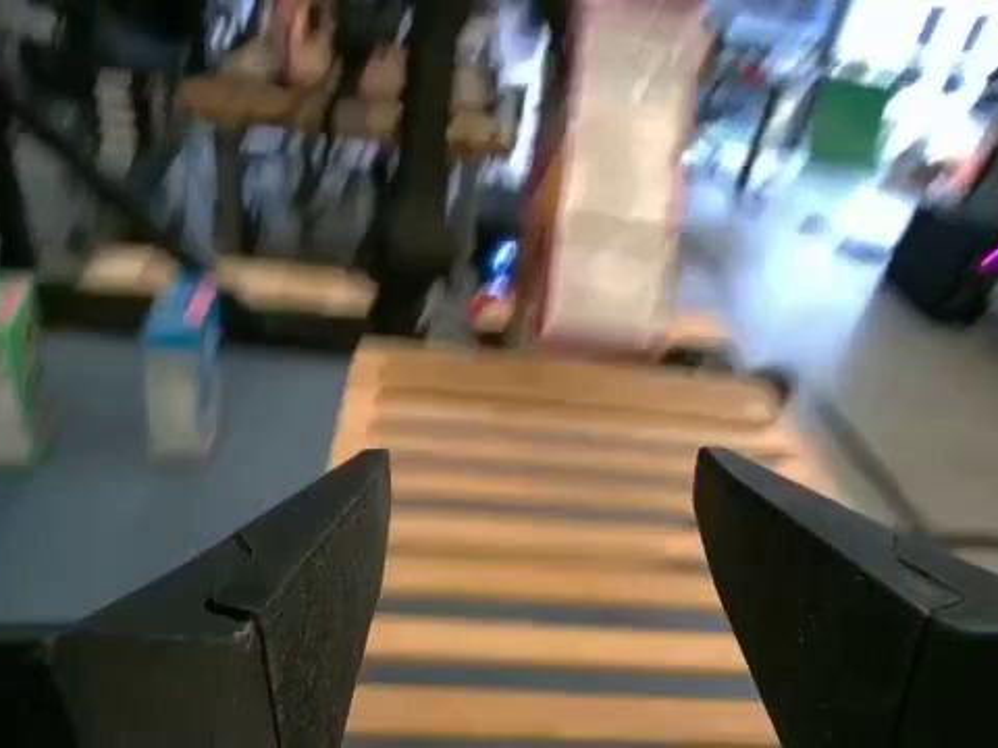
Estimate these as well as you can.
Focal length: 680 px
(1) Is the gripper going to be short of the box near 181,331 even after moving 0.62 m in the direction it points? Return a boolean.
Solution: False
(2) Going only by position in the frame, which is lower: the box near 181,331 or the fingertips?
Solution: The fingertips
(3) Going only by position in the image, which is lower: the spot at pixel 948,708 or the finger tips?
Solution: The spot at pixel 948,708
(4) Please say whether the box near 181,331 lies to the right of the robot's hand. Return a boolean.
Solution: False
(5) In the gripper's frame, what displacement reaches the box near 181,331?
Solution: Left 0.234 m, down 0.085 m and forward 0.373 m
